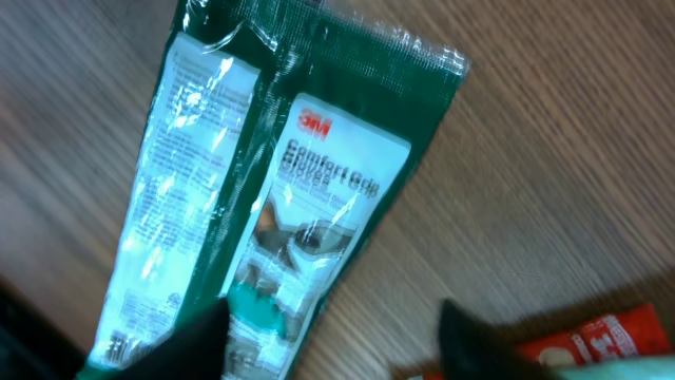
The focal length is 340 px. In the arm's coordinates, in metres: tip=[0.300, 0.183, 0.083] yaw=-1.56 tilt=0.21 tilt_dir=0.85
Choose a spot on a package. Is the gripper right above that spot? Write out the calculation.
Package: pixel (303, 95)
Where the gripper would land: (362, 204)
Offset right in the image ≈ -0.032 m
Offset up in the image ≈ 0.056 m
Image right, in the arm's axes = (cos(yaw), sin(yaw)) = (cos(-1.56), sin(-1.56)) = (0.011, -1.000)
Image up, in the arm's axes = (-sin(yaw), cos(yaw)) = (1.000, 0.011)
Move = offset right × image right + offset up × image up = -0.032 × (0.011, -1.000) + 0.056 × (1.000, 0.011) = (0.056, 0.033) m
Goal = tip + move = (0.300, 0.183) + (0.056, 0.033) = (0.356, 0.216) m
Distance to move = √(0.056² + 0.033²) = 0.065 m
Lined up (within 0.02 m)? 0.065 ≥ 0.02, so no
